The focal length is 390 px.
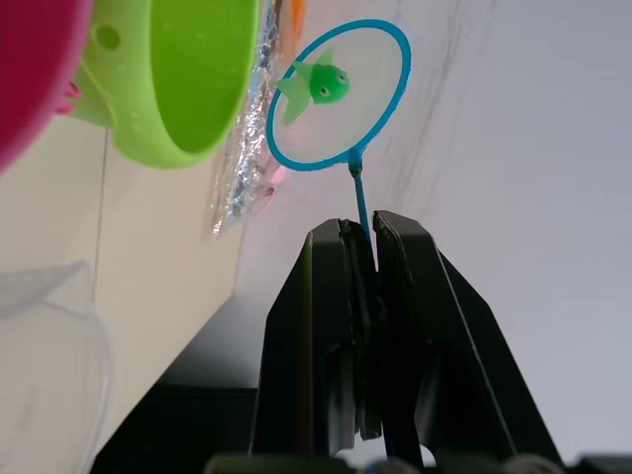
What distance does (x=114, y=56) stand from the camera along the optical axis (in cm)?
11.5

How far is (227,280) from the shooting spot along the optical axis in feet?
2.277

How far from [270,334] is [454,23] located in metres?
0.667

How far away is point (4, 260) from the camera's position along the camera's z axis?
20.9cm

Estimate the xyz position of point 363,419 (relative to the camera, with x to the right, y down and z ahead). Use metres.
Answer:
(0.009, 0.034, 0.071)

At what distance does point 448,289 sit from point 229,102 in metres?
0.161

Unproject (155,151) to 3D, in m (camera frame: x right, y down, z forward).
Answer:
(-0.063, -0.032, 0.150)

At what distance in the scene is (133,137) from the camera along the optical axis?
143 millimetres

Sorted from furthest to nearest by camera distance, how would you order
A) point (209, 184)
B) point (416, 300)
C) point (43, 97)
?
point (209, 184) → point (43, 97) → point (416, 300)

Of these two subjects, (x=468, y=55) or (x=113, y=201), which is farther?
(x=468, y=55)

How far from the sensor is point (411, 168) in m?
0.659

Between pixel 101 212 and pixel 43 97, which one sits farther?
pixel 101 212

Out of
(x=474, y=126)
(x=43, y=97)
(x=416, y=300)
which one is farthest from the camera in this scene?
(x=474, y=126)

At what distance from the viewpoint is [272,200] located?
2.253 feet

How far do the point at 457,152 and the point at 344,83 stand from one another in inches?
20.79

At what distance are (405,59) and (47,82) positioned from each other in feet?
0.476

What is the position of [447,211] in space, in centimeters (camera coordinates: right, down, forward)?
(22.7, -3.8, 66.7)

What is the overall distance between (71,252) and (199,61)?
162 millimetres

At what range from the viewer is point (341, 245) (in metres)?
0.076

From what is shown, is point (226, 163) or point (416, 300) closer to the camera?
point (416, 300)

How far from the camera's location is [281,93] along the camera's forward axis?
7.08 inches

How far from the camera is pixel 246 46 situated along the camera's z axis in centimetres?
18.8
